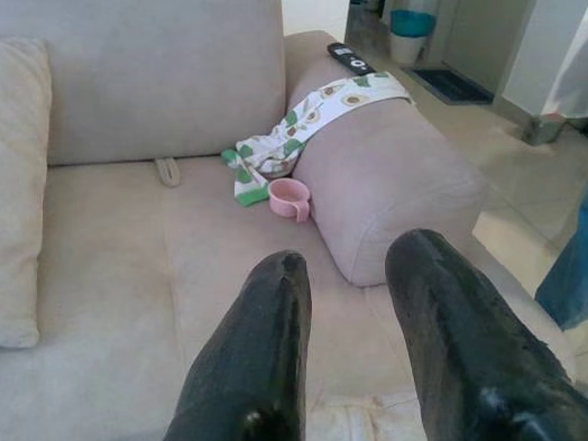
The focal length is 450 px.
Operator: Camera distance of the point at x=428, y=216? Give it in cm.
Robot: The camera is 66.5 centimeters from the point at x=428, y=216.
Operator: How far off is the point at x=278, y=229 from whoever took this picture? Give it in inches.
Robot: Close to 32.1 inches.
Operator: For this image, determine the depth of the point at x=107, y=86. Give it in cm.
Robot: Looks like 87.4 centimeters.
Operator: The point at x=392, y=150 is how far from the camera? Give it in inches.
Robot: The depth is 29.3 inches.
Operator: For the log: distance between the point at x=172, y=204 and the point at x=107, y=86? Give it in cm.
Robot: Around 26.8 centimeters, point to point.
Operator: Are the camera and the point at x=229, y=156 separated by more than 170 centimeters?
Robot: nope
